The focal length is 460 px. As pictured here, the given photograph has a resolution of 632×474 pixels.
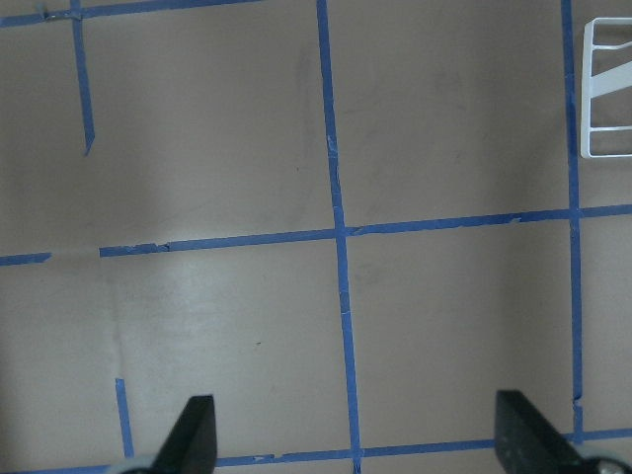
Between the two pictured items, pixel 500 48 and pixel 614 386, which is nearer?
pixel 500 48

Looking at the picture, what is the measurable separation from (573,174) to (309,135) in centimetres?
26.9

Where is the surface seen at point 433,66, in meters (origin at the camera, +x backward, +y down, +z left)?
(-0.455, -0.169, -0.114)

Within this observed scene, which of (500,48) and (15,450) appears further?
(15,450)

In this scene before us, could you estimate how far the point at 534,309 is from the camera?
1.567ft

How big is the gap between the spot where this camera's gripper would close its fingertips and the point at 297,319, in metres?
0.327

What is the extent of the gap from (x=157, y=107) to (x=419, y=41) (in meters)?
0.269

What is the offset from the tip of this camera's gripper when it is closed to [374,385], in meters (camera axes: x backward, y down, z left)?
(-0.329, 0.101, -0.049)

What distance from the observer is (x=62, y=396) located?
1.631 feet

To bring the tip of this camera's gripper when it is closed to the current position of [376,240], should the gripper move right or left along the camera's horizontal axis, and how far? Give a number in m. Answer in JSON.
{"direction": "right", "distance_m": 0.049}

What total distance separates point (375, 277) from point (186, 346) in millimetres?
214

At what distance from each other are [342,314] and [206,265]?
151mm

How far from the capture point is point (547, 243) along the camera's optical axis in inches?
18.52

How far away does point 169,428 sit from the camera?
1.635 ft

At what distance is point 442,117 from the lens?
0.460m

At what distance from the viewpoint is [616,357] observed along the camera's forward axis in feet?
1.579

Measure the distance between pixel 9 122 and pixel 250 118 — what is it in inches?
9.78

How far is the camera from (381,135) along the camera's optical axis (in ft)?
1.518

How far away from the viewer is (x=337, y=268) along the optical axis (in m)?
0.477

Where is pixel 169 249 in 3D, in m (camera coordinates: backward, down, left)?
(-0.479, 0.013, 0.155)

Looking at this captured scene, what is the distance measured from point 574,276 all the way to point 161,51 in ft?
1.568

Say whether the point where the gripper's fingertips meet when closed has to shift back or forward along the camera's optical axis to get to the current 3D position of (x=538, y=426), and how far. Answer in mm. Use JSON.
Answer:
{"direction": "back", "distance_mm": 40}

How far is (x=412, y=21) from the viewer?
45.1 cm

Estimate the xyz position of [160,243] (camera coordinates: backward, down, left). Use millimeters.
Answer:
(-478, 7, 164)

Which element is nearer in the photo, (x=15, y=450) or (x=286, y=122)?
(x=286, y=122)
